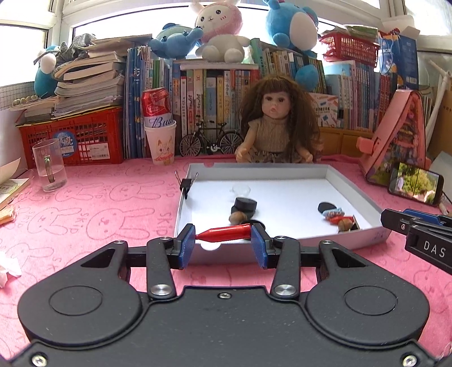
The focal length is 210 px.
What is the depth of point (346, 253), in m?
0.080
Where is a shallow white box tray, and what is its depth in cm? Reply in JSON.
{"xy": [288, 192], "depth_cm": 37.9}
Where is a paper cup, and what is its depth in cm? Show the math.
Position in the image: (160, 138)
Edges: (149, 147), (174, 141)
Apparent size = √((174 − 149)² + (147 − 141)²) = 26 px
True size ≈ 6.1 cm
Depth = focal length × true size / apparent size = 210 × 6.1 / 26 = 49.3 cm
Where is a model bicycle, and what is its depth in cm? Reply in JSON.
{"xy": [228, 140], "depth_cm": 56.0}
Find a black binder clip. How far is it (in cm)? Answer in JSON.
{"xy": [186, 184], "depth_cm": 32.4}
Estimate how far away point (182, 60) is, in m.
0.487
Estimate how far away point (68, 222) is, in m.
0.264
